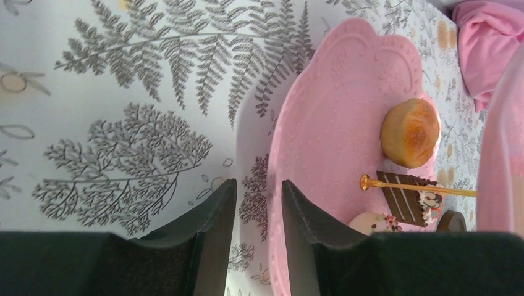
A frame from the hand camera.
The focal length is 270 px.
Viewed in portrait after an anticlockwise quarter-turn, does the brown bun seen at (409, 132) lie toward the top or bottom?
top
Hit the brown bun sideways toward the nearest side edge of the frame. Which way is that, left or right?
right
